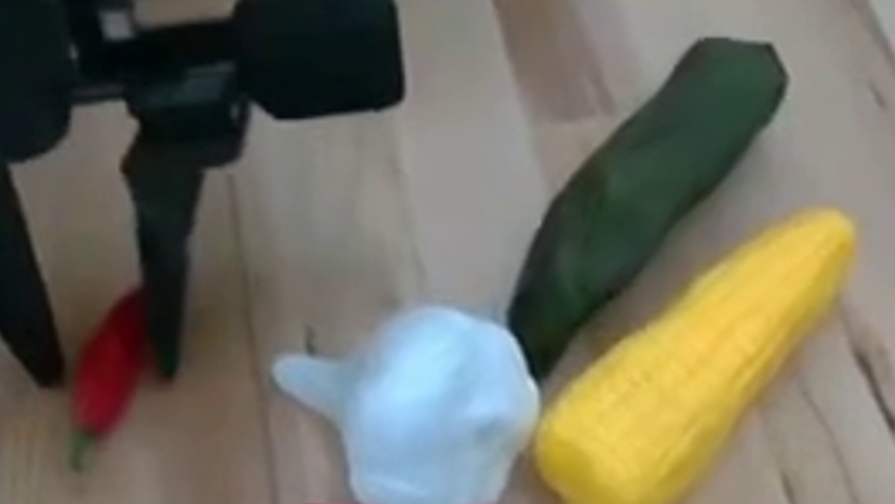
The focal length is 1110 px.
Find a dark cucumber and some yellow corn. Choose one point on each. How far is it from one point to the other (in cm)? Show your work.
Dark cucumber: pixel (648, 189), depth ≈ 31.7 cm
Yellow corn: pixel (699, 369), depth ≈ 28.6 cm
Difference in the image plane ≈ 5.3 cm
Depth difference = 31.7 − 28.6 = 3.1 cm
Straight-line distance = √(difference in the image plane² + depth difference²) = √(5.3² + 3.1²) = 6.1 cm
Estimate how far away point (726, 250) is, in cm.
34.3
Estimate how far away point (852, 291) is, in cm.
33.6
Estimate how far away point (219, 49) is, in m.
0.271
